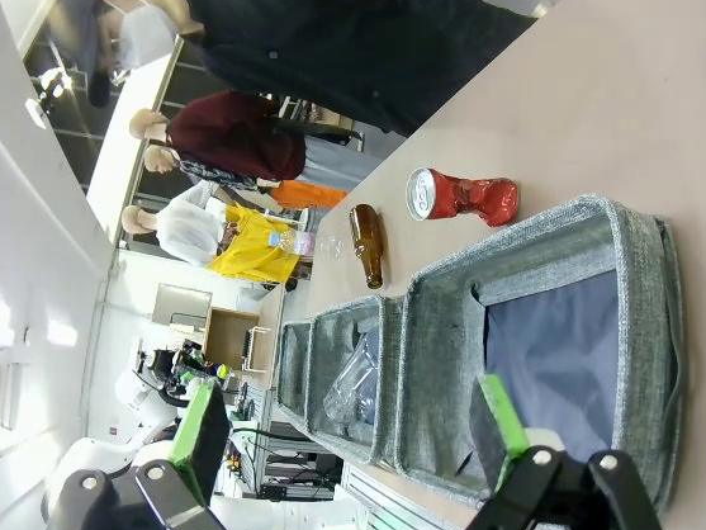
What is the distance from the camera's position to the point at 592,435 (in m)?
0.320

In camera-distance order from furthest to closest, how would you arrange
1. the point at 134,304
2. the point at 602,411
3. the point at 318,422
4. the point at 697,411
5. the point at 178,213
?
the point at 134,304
the point at 178,213
the point at 318,422
the point at 602,411
the point at 697,411

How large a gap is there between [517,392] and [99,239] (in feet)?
17.734

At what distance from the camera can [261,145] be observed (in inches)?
82.81

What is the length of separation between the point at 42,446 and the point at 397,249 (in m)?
4.204

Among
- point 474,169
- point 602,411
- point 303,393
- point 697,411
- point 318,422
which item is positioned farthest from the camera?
point 303,393

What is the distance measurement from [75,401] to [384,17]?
534.4cm

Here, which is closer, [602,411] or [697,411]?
[697,411]

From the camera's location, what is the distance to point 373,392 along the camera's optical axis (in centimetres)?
71.3

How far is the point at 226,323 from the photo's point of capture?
289.3 centimetres

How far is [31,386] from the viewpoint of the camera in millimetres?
3092

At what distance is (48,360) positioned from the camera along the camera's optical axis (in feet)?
11.674

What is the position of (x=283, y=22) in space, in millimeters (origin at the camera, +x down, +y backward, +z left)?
(-418, -711, 117)

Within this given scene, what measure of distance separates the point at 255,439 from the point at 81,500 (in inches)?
96.16

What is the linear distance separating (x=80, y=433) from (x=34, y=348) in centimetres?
206.4

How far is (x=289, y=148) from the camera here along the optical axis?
2233 mm

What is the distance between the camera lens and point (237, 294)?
219.84 inches

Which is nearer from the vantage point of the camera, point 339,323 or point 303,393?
point 339,323

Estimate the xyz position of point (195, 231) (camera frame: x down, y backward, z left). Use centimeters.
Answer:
(-19.4, -252.1, 89.6)

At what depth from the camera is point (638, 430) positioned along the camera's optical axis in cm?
22.7

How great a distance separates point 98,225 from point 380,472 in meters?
4.961

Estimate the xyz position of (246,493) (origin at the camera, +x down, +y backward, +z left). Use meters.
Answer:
(1.227, -2.216, 0.564)

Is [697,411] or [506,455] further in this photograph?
[697,411]
